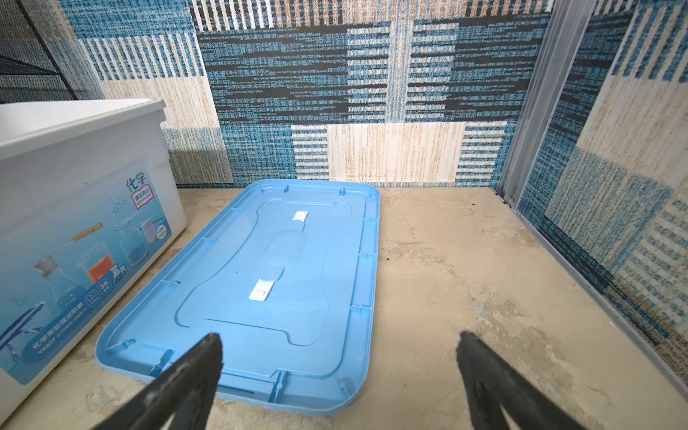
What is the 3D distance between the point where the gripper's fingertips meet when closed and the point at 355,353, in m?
0.134

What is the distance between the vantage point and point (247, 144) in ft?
1.605

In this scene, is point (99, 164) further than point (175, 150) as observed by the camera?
No

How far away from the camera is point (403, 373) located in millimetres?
202

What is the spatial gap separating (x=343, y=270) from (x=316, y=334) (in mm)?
79

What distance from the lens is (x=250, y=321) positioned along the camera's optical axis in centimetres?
23.9

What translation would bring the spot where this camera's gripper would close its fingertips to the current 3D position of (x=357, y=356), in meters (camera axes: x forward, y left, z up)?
(0.114, -0.015, -0.066)

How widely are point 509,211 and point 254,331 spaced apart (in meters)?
0.400

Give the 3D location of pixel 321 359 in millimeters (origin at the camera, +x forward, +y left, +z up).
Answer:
(208, 16, -118)

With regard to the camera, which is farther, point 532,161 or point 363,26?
point 532,161

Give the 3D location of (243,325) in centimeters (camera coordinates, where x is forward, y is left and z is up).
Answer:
(23.5, 9.4, -10.3)

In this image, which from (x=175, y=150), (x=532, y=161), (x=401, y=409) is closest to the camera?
(x=401, y=409)

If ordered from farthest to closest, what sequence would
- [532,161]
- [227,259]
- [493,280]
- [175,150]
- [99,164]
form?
1. [175,150]
2. [532,161]
3. [227,259]
4. [493,280]
5. [99,164]

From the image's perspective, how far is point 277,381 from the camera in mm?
194

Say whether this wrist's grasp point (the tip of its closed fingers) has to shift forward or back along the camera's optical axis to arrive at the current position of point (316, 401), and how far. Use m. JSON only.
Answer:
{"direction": "forward", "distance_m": 0.089}

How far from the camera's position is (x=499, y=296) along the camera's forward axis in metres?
0.260

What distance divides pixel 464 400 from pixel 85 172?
0.370 metres

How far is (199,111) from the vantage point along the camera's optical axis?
0.465 metres

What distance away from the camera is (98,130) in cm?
22.8

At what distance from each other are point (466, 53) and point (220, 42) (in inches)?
15.93

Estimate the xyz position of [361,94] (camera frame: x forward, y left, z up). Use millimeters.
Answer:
(430, -37, 194)

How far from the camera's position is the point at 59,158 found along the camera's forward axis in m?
0.200

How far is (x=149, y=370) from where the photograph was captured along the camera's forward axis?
204mm

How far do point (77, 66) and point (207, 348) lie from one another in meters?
0.632

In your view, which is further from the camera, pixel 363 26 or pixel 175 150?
pixel 175 150

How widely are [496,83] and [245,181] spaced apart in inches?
19.82

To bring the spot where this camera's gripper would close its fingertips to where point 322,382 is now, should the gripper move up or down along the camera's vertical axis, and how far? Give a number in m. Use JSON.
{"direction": "down", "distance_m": 0.078}
